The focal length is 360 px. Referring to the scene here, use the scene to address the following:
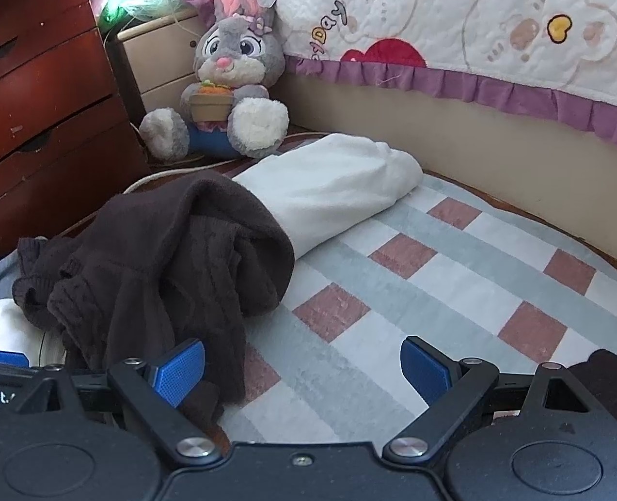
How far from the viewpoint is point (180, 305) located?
0.360 meters

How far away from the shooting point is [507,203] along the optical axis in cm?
54.9

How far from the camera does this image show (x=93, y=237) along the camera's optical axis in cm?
39.5

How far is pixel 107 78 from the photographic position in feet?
1.716

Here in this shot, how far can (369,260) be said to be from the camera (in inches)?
19.95

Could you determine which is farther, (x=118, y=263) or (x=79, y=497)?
(x=118, y=263)

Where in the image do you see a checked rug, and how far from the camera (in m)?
(428, 274), 0.469 m

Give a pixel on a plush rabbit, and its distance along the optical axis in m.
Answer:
[229, 85], 0.734 m

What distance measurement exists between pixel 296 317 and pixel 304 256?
0.367 ft

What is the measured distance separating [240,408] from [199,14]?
89.1cm

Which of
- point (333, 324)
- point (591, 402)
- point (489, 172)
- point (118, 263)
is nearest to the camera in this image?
point (591, 402)

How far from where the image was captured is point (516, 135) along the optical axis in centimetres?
45.1

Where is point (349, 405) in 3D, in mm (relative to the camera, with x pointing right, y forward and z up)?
(43, 352, -161)

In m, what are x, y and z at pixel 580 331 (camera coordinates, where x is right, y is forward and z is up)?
(0.339, 0.350, -0.096)

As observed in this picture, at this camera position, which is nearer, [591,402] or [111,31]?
[591,402]

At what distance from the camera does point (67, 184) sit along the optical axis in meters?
0.561

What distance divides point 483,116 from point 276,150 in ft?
1.395

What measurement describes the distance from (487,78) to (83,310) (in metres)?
0.602

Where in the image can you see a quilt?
(500, 22)

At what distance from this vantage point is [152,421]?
0.063m
